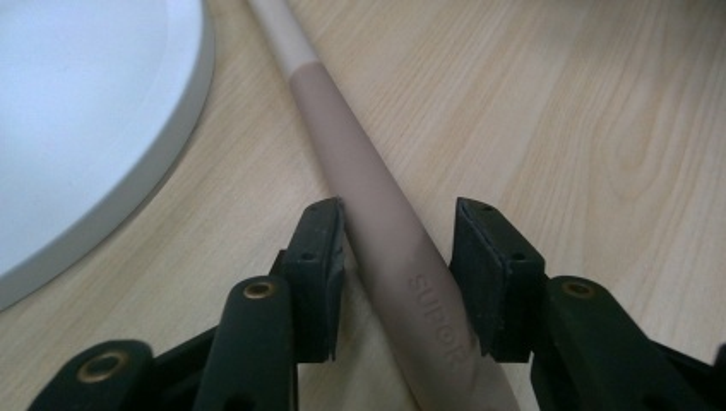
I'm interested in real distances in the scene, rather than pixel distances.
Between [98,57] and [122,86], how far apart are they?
1.8cm

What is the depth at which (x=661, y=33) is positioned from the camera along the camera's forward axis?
0.16m

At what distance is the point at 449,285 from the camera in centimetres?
8.4

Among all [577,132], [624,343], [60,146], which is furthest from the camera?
[577,132]

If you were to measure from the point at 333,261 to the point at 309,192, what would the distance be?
51mm

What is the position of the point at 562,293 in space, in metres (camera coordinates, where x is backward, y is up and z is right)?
(-0.064, -0.015, 0.034)

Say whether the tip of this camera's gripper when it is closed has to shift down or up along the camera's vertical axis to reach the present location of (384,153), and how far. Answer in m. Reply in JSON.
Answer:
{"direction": "up", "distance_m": 0.026}

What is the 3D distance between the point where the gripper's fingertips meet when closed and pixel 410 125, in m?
0.04

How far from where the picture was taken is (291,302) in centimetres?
6.8

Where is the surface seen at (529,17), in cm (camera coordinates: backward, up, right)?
(-16.1, 8.2, 7.3)

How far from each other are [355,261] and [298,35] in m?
0.09

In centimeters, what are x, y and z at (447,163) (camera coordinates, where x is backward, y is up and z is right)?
(-13.0, 1.5, 2.9)

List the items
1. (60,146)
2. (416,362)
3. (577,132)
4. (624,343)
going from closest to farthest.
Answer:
(624,343), (416,362), (60,146), (577,132)

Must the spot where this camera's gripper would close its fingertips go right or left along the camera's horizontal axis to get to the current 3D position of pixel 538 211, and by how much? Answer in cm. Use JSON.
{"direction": "right", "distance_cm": 4.9}

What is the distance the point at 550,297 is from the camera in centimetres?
6.3

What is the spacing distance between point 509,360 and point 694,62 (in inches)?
6.40

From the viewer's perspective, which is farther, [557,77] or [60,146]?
[557,77]

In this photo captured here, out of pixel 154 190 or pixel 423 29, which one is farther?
pixel 423 29

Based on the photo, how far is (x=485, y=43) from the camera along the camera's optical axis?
0.506 ft

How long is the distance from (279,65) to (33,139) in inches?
3.24

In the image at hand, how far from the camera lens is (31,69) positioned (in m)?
0.13

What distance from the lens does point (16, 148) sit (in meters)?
0.11

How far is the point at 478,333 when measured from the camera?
7.7cm

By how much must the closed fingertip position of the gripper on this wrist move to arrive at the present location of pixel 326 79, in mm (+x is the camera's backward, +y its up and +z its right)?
(-4, 47, -21)

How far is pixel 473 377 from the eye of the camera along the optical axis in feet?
0.25

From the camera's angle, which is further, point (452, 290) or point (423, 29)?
point (423, 29)

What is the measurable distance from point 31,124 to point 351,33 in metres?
0.12
